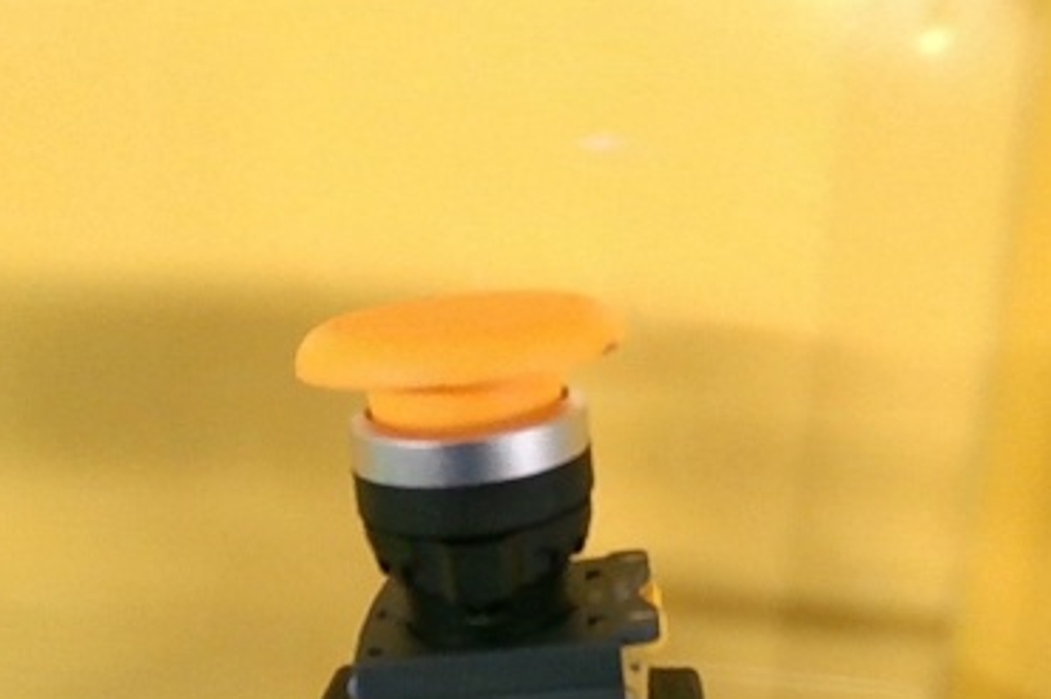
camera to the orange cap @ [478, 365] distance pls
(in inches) About 5.0 inches from the camera.
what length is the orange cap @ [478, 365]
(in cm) I make the orange cap @ [478, 365] about 3.5 centimeters.
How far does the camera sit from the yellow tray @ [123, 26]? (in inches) Close to 7.1 inches.
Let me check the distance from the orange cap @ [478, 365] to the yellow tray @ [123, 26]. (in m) approx 0.099 meters
